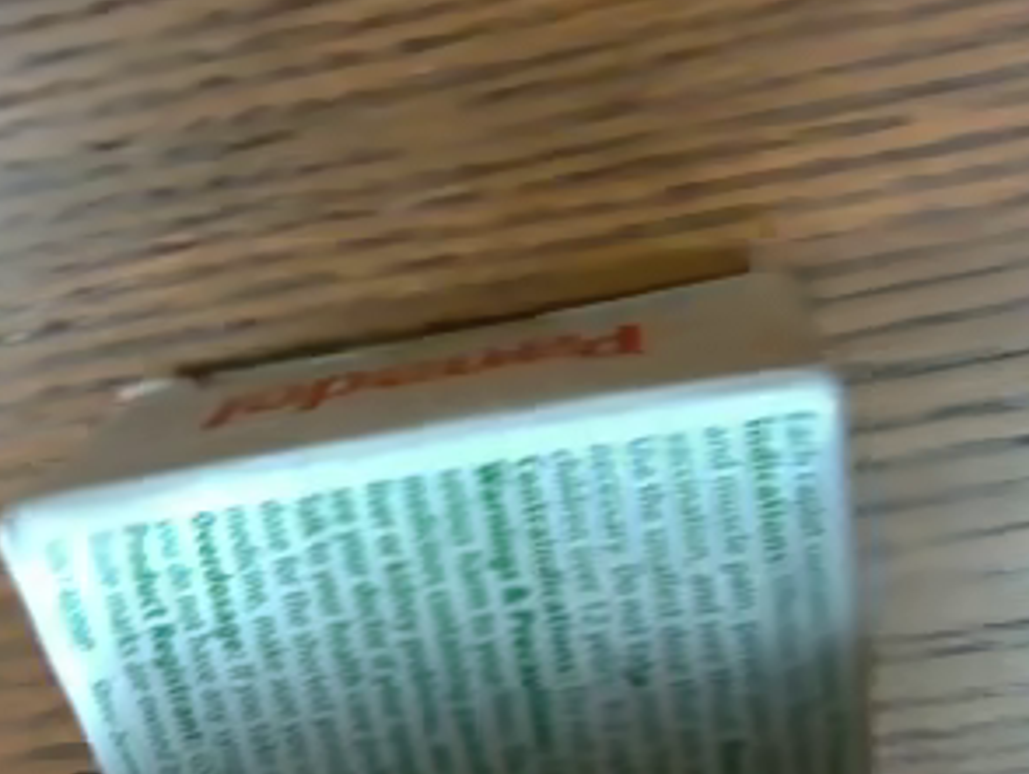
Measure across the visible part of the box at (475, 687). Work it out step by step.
Actual size ≈ 5.3 cm
Edges: (83, 720), (860, 656)
Apparent size = √((860 - 83)² + (720 - 656)²) = 780 px
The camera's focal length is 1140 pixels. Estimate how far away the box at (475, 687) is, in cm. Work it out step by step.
Distance from the camera = focal length · actual size / apparent size = 1140 · 5.3 / 780 = 7.7 cm
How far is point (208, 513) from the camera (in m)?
0.072
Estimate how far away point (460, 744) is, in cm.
7.6
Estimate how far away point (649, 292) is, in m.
0.087
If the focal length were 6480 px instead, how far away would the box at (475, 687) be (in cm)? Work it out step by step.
Distance from the camera = focal length · actual size / apparent size = 6480 · 5.3 / 780 = 44.0 cm
